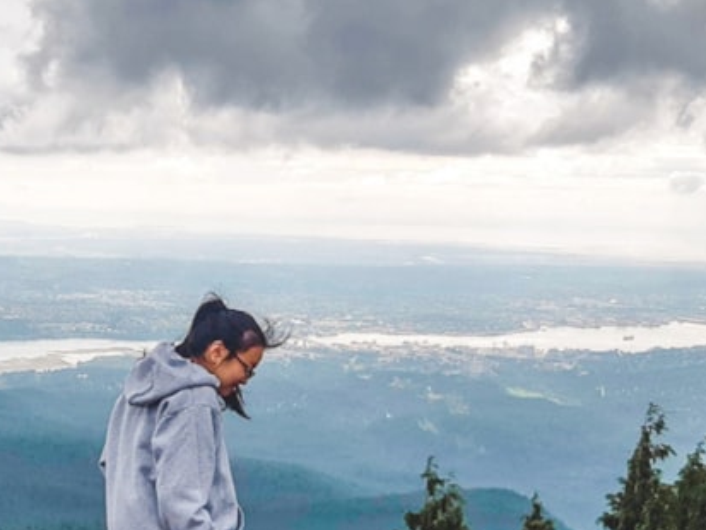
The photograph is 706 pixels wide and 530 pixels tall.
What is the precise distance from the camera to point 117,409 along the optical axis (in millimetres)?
6440

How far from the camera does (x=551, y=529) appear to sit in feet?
122

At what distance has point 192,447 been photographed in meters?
6.17

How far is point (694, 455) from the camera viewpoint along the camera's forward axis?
31.4 meters

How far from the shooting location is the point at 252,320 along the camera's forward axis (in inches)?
265

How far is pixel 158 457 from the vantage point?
20.5 ft
